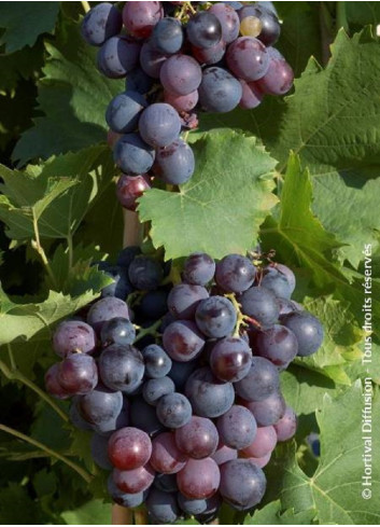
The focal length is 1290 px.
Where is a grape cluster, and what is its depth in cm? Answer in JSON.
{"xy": [184, 378], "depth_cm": 58.2}
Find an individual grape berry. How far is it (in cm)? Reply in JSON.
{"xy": [242, 484], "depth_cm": 57.7}
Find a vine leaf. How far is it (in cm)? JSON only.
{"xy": [214, 199], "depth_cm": 61.3}
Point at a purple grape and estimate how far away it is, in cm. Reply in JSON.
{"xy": [209, 393], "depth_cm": 56.5}
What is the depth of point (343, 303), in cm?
63.8
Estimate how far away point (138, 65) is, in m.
0.604
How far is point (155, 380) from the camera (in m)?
0.573
